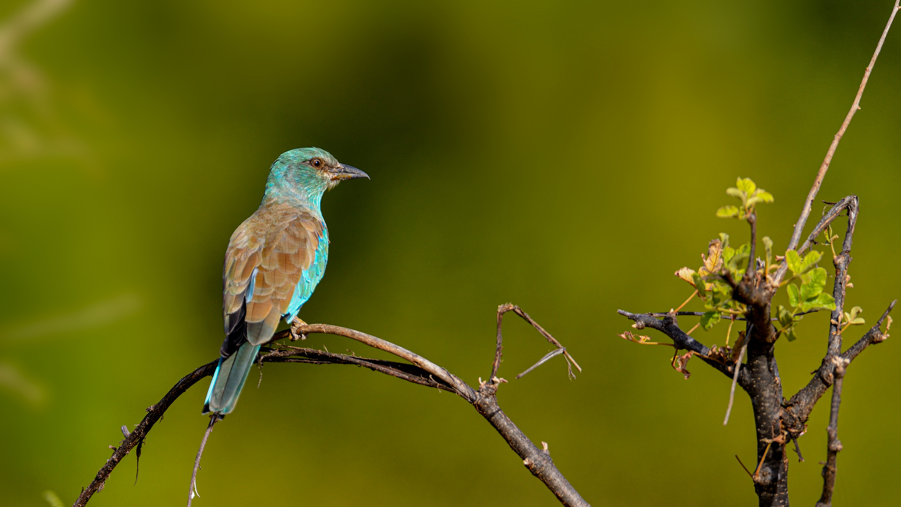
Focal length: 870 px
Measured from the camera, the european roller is 0.815 metres away.
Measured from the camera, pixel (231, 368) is 0.697 metres away.
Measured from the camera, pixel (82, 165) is 1.163 metres away.
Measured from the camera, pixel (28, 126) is 1.166 metres away.
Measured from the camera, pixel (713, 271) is 0.446 metres away.
